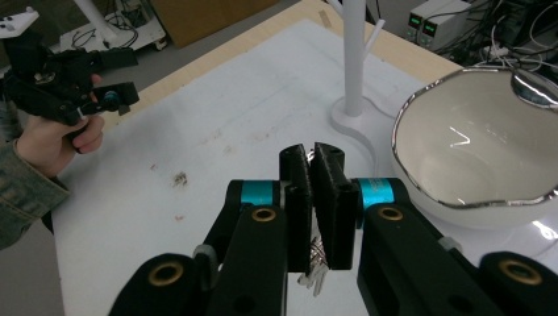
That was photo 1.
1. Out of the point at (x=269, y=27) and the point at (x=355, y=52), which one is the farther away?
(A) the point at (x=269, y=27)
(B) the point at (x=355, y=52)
(A) the point at (x=269, y=27)
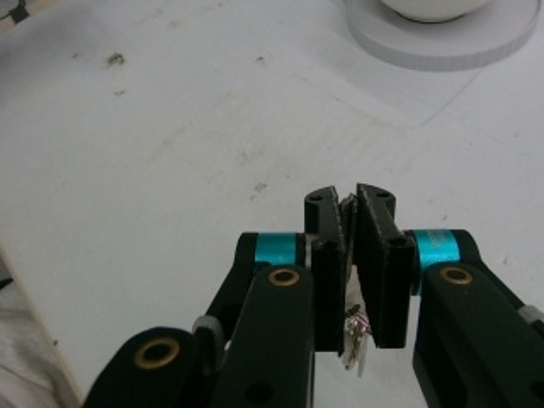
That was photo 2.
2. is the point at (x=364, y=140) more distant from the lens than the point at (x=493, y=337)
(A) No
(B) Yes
(B) Yes
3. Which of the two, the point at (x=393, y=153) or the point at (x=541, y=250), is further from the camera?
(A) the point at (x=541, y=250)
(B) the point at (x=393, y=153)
(B) the point at (x=393, y=153)
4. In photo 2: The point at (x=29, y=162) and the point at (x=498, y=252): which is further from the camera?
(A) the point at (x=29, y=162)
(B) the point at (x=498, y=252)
(A) the point at (x=29, y=162)
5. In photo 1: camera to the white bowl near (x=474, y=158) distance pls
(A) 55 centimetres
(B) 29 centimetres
(B) 29 centimetres
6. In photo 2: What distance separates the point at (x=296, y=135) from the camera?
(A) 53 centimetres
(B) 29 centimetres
(B) 29 centimetres
